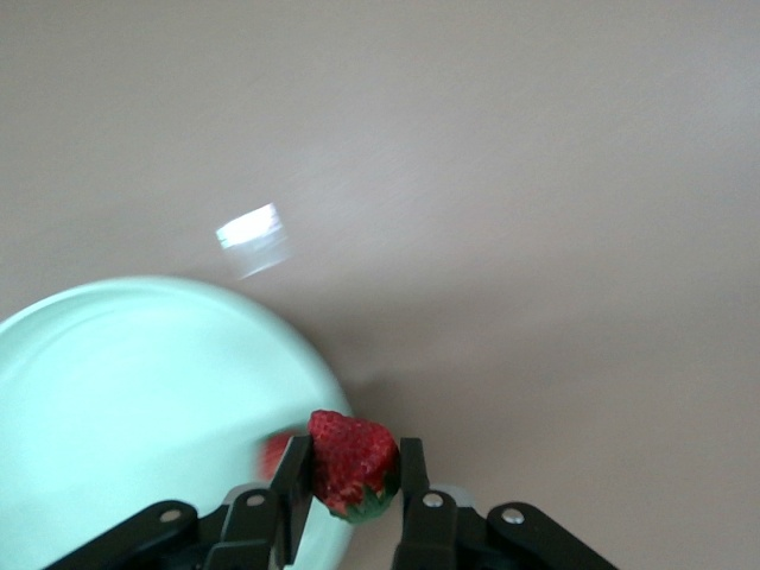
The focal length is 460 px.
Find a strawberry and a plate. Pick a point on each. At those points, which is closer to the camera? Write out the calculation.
Strawberry: at (354, 481), depth: about 13.9 cm
Plate: at (146, 386), depth: about 23.6 cm
Depths: 13.9 < 23.6
Answer: strawberry
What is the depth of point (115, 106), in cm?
23.0
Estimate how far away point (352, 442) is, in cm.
14.8
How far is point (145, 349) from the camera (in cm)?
23.4
